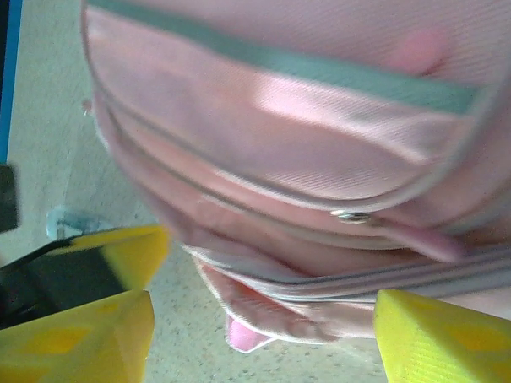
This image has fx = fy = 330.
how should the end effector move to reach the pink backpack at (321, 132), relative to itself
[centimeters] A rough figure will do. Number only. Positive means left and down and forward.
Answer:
(-2, -3, 5)
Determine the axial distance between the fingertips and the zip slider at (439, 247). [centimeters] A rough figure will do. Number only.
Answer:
3
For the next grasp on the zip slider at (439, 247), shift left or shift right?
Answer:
right
